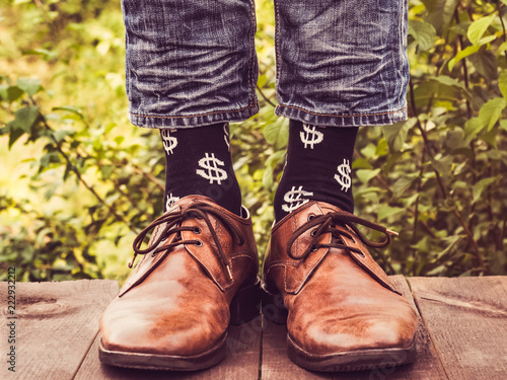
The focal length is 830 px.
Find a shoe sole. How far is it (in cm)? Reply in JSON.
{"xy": [190, 363], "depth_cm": 71.8}
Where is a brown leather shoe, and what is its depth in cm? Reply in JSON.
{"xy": [185, 291], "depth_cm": 76.0}
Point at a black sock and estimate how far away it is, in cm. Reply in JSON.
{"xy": [316, 168], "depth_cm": 85.2}
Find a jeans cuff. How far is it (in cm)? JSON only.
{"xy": [342, 118], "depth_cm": 82.3}
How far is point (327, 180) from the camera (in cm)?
85.3
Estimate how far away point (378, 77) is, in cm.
81.2
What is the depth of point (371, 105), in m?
0.818
